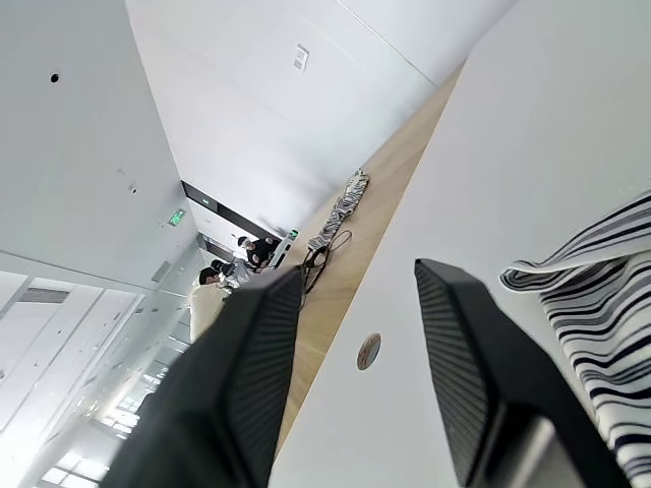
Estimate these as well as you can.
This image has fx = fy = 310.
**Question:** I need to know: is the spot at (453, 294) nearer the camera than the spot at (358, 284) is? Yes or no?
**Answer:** Yes

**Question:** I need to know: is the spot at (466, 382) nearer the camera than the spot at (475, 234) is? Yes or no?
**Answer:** Yes

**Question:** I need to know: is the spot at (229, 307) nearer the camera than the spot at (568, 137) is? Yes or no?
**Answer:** Yes

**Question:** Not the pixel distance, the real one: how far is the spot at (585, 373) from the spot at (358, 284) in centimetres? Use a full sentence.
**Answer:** The actual distance between the spot at (585, 373) and the spot at (358, 284) is close to 38.9 cm.

